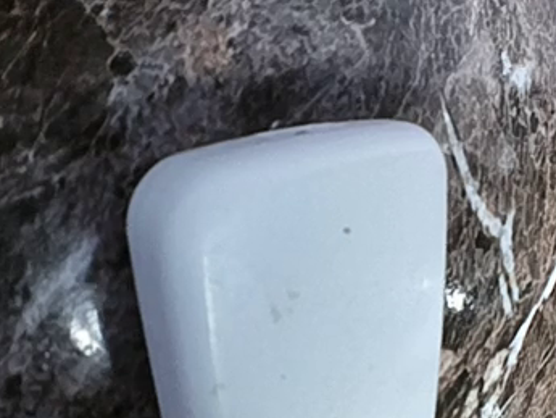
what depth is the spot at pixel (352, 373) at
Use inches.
3.3 inches
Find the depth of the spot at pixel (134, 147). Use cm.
7.7 centimetres
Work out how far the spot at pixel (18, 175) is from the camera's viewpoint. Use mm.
67 millimetres
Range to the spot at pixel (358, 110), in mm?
102 millimetres
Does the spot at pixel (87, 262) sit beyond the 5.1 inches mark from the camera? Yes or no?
No
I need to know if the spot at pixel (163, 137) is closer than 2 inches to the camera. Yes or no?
No
